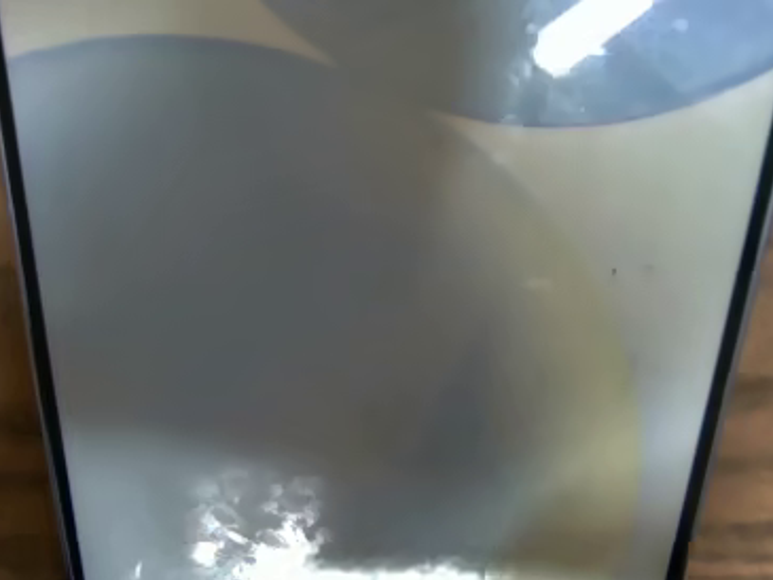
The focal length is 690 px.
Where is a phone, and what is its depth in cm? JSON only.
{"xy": [394, 212], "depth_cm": 6.8}
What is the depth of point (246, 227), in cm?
6.8
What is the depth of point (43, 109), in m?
0.06
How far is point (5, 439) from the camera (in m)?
0.09
